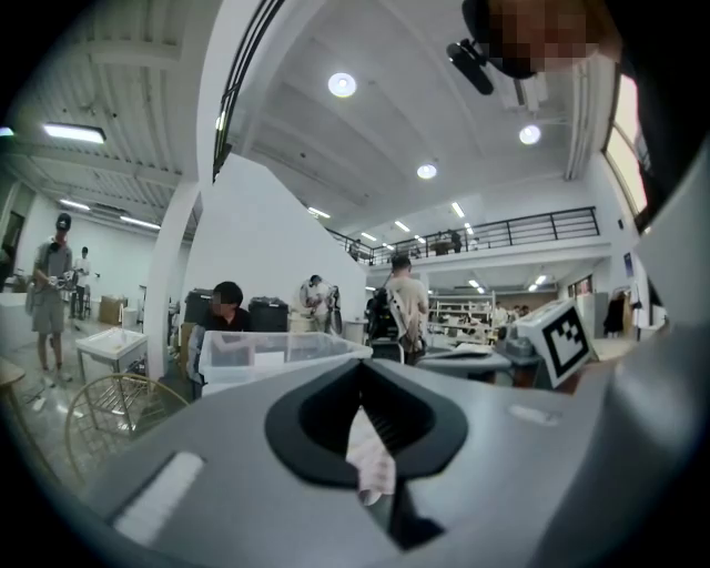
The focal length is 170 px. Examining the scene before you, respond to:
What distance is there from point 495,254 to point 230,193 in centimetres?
602.7

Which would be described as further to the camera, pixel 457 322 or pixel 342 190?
pixel 342 190

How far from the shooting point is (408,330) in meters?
1.481

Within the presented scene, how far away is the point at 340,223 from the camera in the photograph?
29.061 ft

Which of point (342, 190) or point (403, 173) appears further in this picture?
point (342, 190)

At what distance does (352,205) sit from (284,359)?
802.9cm

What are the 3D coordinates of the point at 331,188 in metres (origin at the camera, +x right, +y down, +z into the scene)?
(-1.100, -3.913, 6.708)

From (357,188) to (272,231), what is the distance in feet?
16.394

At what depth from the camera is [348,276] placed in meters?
4.383

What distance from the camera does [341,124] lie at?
4053 mm

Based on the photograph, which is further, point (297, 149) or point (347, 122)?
point (297, 149)

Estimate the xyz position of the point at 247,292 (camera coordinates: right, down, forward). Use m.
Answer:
(-1.884, 0.250, 2.602)

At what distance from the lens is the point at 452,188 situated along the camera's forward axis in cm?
556.2

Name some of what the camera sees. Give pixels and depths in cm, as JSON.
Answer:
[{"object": "basket", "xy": [279, 354], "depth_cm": 77.2}]

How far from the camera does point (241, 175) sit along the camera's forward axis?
254.6 cm

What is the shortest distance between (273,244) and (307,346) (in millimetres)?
2698

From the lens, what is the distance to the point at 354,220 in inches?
335.31

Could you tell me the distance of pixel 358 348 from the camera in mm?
742
